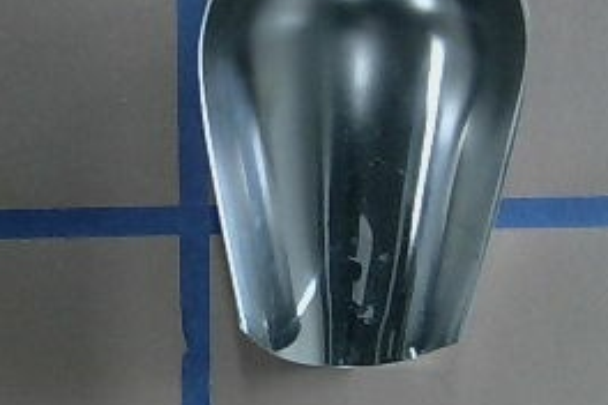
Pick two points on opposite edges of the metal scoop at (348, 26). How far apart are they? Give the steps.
Physical size ≈ 9.4 cm
Edge pixels: (203, 26), (526, 26)
Apparent size = 526 − 203 = 323 px
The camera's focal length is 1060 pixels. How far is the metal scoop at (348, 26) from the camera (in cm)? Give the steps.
Depth = focal length × physical size / apparent size = 1060 × 9.4 / 323 = 30.8 cm
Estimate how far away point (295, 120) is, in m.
0.326
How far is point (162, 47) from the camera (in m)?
0.363
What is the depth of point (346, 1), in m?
0.316
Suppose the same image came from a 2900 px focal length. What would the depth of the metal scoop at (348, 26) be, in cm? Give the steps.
Depth = focal length × physical size / apparent size = 2900 × 9.4 / 323 = 84.4 cm
